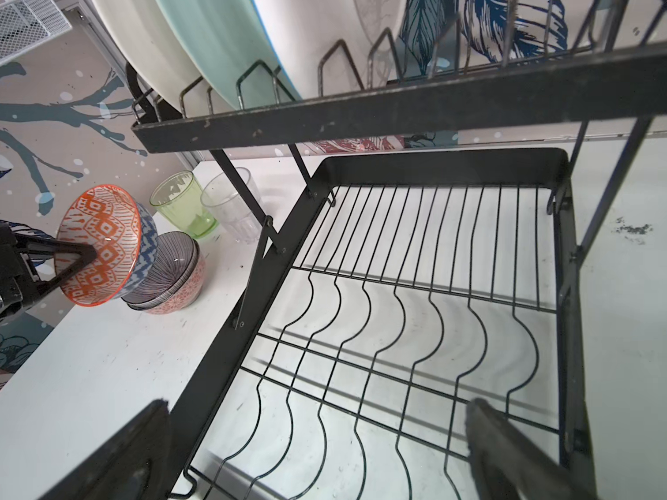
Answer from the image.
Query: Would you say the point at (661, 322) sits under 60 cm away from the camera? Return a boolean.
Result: true
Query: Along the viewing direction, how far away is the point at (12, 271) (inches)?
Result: Roughly 9.3 in.
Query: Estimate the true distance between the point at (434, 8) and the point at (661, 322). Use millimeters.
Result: Around 398 mm.
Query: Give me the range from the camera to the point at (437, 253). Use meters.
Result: That's 0.336 m.
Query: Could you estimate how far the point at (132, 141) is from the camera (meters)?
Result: Roughly 0.644 m from the viewpoint.
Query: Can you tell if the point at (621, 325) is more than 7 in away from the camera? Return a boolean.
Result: true
